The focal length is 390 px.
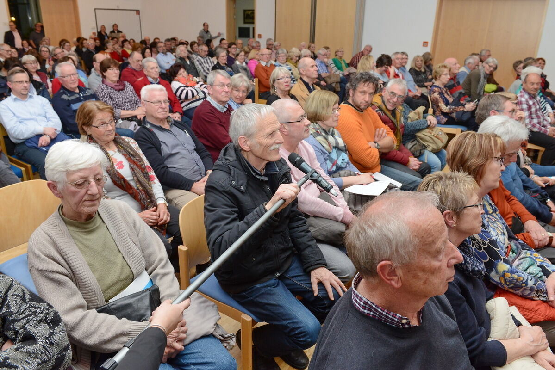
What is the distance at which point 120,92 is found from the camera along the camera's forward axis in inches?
166

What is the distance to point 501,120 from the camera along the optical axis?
2.44 m

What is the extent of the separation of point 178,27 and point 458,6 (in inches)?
337

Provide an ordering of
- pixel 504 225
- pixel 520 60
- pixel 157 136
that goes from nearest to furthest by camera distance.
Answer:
pixel 504 225
pixel 157 136
pixel 520 60

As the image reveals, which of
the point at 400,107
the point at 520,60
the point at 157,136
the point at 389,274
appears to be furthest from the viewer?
the point at 520,60

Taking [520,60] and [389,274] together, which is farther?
[520,60]

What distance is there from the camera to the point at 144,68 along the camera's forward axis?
512 cm

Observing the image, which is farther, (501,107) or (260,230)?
(501,107)

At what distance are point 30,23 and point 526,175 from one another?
12350 mm

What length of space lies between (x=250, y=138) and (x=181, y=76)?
375cm

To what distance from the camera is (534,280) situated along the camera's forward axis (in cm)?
177

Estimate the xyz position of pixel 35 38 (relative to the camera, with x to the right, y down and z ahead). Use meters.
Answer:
(-6.21, -3.78, 10.01)

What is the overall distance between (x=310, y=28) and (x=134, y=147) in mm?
9771

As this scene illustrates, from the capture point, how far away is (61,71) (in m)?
3.65

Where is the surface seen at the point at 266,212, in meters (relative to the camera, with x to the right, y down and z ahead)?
(-0.04, 0.10, 1.47)

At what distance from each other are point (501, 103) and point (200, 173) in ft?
8.23

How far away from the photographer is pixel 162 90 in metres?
2.81

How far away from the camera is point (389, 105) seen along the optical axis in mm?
3689

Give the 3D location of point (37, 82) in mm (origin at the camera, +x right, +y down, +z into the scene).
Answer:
(-2598, -1109, 4211)

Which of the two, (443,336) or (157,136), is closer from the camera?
(443,336)

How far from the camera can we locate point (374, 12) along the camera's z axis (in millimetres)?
10086

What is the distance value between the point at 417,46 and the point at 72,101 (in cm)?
839

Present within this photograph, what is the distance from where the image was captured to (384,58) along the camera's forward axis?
614cm
